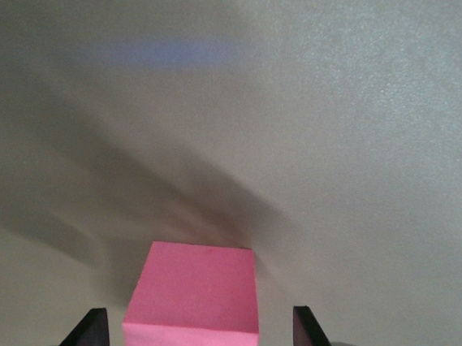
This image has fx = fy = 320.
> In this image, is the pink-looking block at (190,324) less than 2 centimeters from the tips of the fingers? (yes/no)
No
